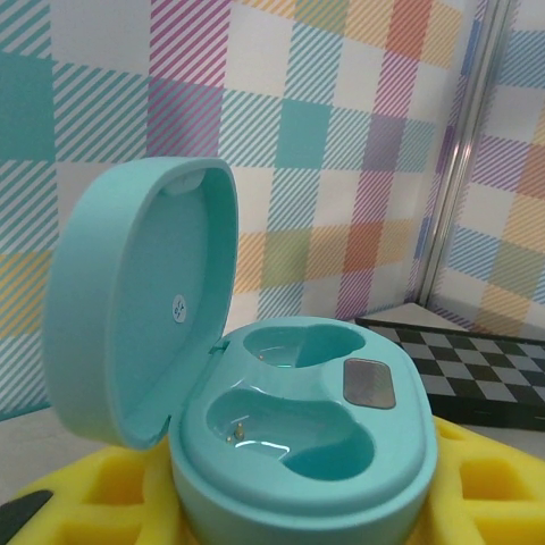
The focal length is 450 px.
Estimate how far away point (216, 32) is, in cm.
47.3
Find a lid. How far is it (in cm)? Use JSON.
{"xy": [141, 284], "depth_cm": 7.3}
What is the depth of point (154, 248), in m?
0.07
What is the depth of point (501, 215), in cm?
82.6
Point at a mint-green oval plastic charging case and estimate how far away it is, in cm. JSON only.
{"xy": [294, 420], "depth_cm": 7.0}
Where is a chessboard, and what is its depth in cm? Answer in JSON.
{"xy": [499, 380], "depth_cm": 58.4}
